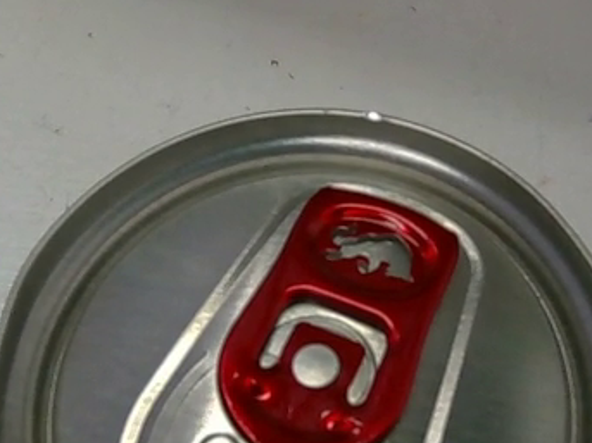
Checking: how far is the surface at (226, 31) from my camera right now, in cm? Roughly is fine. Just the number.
25
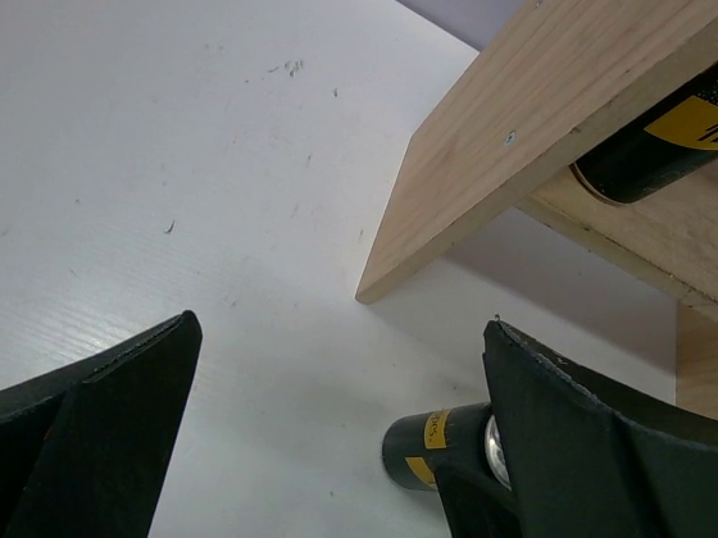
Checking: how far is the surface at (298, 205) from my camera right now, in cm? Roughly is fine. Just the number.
45
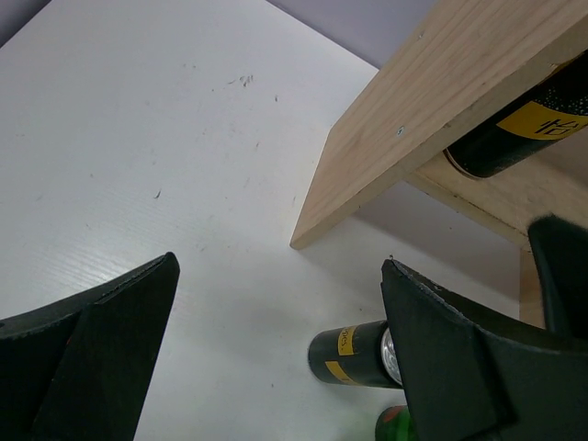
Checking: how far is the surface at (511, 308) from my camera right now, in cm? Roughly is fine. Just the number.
55
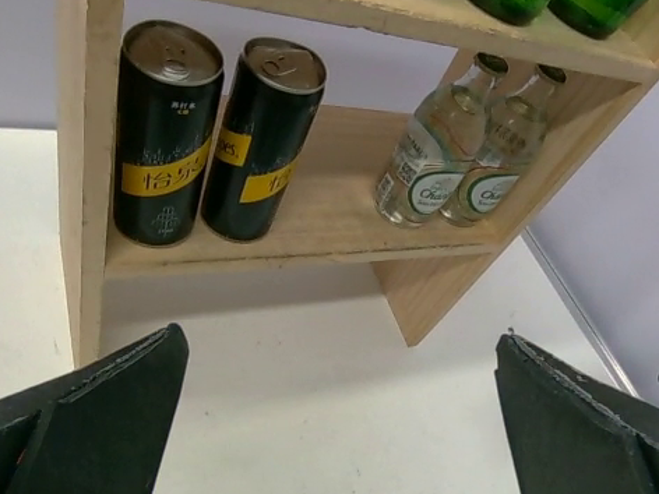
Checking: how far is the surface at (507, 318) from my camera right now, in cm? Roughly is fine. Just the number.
80
